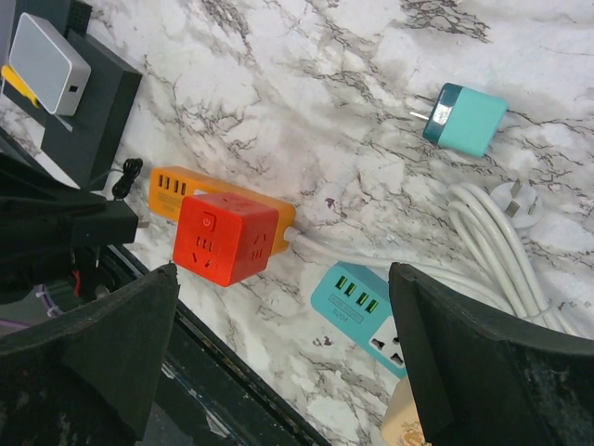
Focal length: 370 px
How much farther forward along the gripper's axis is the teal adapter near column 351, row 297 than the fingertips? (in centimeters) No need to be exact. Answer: 7 cm
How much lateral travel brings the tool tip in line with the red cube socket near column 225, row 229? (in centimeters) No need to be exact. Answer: left 5 cm
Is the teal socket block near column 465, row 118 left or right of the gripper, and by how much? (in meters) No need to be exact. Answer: right 0.12 m
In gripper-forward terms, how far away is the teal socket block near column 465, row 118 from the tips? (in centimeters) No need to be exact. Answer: 14 cm
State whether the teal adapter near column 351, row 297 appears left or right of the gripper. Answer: right
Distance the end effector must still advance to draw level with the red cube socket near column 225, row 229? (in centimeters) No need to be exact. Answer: 9 cm
